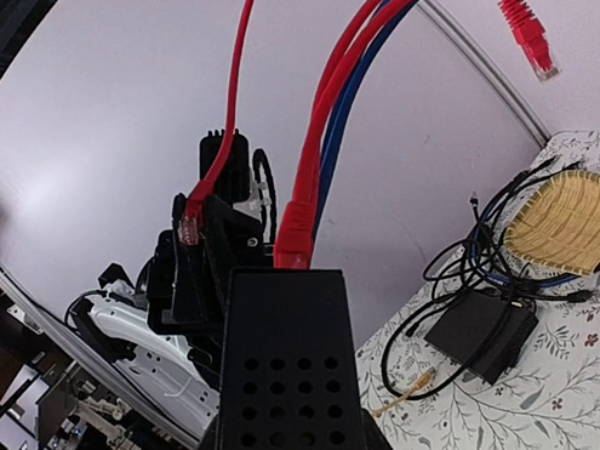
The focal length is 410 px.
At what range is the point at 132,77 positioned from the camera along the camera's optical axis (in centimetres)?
71.2

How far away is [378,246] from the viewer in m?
0.803

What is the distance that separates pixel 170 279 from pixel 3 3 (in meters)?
3.370

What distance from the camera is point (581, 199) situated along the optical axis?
507 millimetres

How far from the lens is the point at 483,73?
0.737 meters

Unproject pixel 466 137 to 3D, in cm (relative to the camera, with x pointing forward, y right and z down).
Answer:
(76.9, 33.3, -17.3)

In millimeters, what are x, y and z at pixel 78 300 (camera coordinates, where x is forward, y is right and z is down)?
(451, -271, 93)

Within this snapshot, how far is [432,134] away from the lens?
2.511ft

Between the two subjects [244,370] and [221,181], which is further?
[221,181]

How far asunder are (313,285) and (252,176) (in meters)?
0.222

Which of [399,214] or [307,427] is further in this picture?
[399,214]

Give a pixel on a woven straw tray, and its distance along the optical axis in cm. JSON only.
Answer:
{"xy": [570, 220], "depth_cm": 51.0}

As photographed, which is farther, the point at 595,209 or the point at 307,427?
the point at 595,209

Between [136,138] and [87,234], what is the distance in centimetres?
22.3

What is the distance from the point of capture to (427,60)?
2.413 ft

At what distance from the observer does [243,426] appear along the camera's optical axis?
68mm

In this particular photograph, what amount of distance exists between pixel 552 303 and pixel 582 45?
1.208ft

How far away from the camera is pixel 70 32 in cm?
68.0
